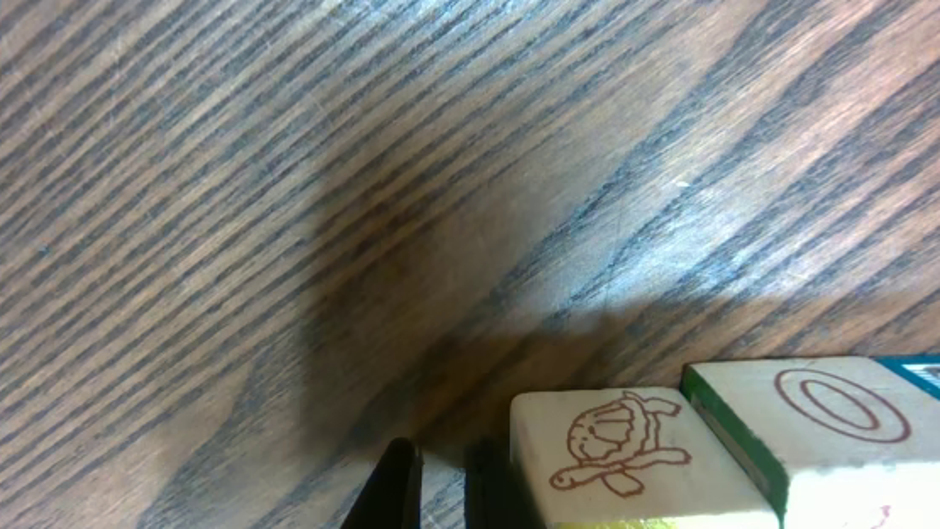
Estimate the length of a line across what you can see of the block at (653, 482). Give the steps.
True size ≈ 3.0 cm
Opposite edges: (527, 482), (751, 482)
Size in pixels = 751 - 527 = 224 px
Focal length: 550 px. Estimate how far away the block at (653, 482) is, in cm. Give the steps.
Distance from the camera = focal length * true size / size in pixels = 550 * 3.0 / 224 = 7.4 cm
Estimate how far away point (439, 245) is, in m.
0.09
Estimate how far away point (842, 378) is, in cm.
8.7
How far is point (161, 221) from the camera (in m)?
0.09
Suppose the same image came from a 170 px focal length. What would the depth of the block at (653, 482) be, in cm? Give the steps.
Distance from the camera = focal length * true size / size in pixels = 170 * 3.0 / 224 = 2.3 cm
